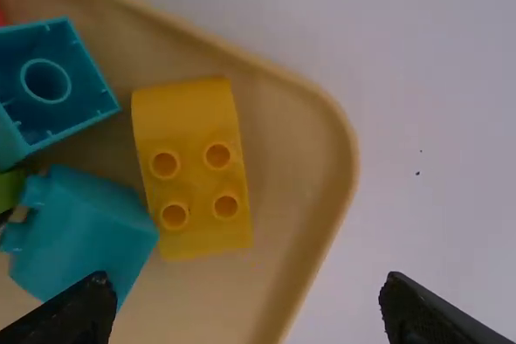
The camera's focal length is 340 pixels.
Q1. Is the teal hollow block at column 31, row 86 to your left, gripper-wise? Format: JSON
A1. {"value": true}

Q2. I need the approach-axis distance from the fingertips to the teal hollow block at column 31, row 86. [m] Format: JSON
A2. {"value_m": 0.029}

